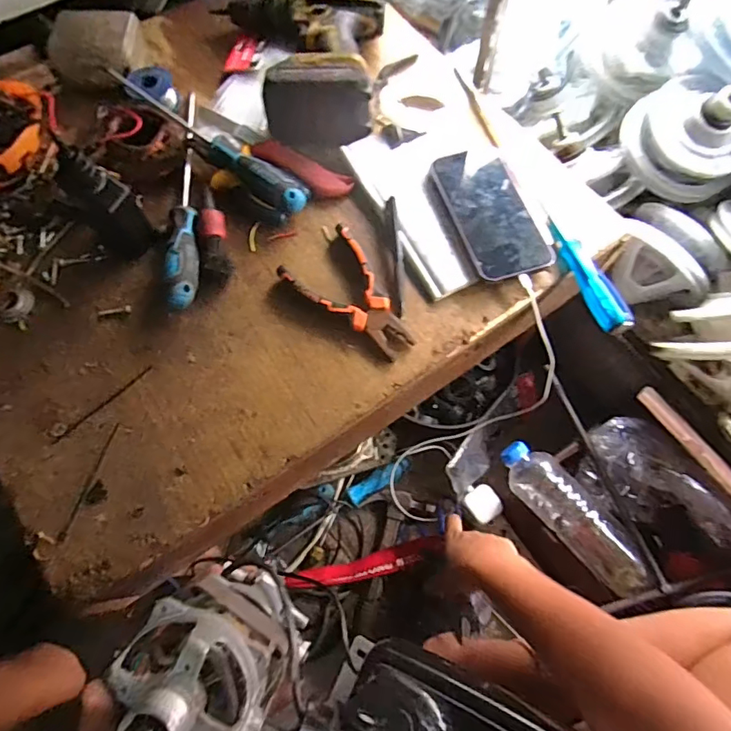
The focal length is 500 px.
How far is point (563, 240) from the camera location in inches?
20.41

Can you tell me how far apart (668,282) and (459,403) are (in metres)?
0.302

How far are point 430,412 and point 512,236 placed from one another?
0.295m

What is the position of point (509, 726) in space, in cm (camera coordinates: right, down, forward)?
(10.2, 25.6, 35.5)

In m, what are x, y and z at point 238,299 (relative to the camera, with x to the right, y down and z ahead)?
(-0.128, -0.067, 0.508)

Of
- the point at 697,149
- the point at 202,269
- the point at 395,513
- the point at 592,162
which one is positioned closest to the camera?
the point at 202,269

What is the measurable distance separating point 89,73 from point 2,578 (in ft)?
2.159

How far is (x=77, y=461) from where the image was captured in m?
0.444

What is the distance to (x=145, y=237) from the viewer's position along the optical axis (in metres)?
0.525

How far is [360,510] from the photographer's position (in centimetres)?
73.8

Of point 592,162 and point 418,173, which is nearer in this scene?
point 418,173

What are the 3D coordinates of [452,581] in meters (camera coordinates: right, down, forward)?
(0.103, 0.254, 0.591)

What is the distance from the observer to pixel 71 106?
0.624 meters

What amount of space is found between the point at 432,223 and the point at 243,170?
7.96 inches

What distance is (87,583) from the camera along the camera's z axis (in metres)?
0.407

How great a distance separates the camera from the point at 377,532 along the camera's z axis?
729 millimetres

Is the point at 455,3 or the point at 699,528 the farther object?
the point at 455,3

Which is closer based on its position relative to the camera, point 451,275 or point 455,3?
point 451,275

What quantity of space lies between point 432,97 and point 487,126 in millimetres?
75

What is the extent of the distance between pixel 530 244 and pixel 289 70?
0.308 metres

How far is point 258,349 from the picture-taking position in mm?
487

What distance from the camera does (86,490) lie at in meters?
0.435

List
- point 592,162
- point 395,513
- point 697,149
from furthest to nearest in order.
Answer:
point 395,513 > point 592,162 > point 697,149
